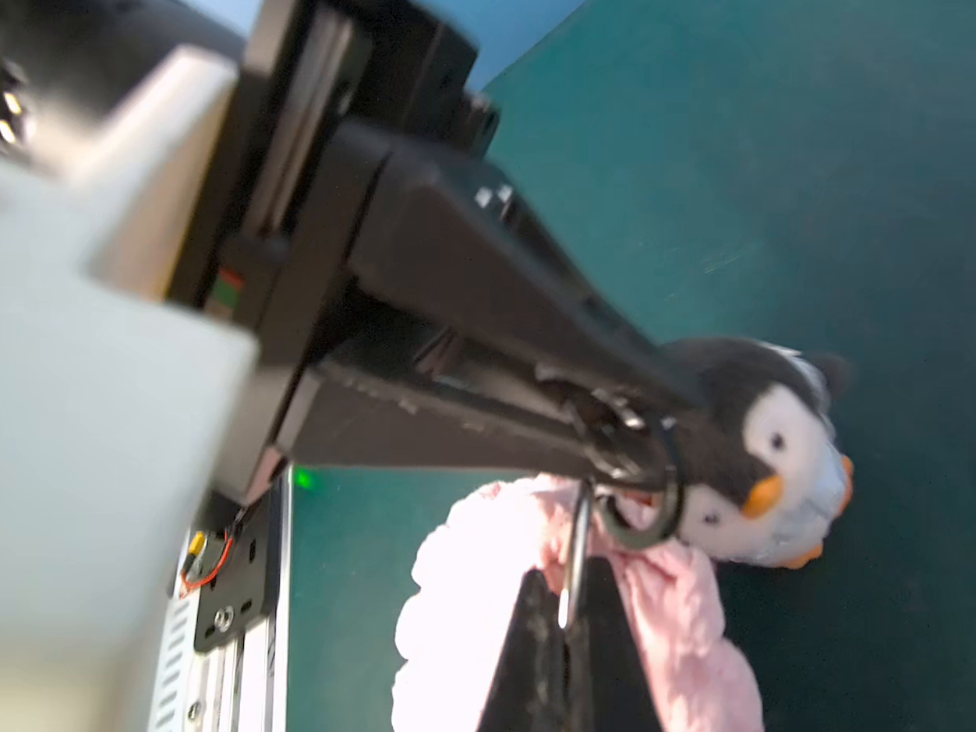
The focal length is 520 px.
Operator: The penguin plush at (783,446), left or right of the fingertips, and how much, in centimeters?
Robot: About 6.0 centimeters to the right.
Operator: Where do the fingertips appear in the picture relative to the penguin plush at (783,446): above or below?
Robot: The fingertips appear below the penguin plush at (783,446) in the picture.
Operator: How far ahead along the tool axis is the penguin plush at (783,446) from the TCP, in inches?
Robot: 1.6 inches.
